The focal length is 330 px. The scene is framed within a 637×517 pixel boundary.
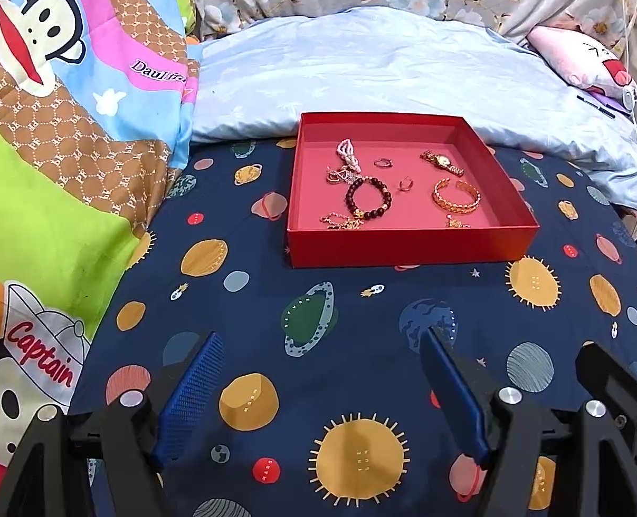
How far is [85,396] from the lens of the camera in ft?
0.71

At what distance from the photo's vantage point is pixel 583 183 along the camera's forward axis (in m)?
0.40

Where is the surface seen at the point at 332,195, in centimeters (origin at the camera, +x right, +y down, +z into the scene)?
(1.7, -7.3, 37.3)

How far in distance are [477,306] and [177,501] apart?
29.5 centimetres

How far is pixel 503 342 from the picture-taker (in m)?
0.24

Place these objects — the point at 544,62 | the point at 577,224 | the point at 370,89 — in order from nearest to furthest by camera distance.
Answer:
1. the point at 577,224
2. the point at 370,89
3. the point at 544,62

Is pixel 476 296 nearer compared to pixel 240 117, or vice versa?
pixel 476 296

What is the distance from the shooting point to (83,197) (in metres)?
0.29

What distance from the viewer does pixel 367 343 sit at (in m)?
0.25

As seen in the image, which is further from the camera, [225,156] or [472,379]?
[225,156]

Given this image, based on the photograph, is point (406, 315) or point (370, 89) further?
point (370, 89)

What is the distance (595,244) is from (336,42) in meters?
0.79

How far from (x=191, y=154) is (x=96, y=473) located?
17.67 inches

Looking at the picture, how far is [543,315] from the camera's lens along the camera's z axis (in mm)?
254

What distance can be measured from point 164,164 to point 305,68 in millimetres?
381

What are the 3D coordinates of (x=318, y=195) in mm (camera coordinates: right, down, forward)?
(0, -73, 373)

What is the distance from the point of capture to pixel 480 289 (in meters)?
0.28

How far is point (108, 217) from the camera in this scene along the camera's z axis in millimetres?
304

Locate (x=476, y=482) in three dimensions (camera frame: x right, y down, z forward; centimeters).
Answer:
(11.2, 16.3, 17.2)

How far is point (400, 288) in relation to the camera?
0.933 feet

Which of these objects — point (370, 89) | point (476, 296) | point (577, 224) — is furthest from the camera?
point (370, 89)

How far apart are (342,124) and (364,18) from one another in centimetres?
79.1

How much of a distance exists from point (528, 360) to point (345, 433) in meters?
0.17
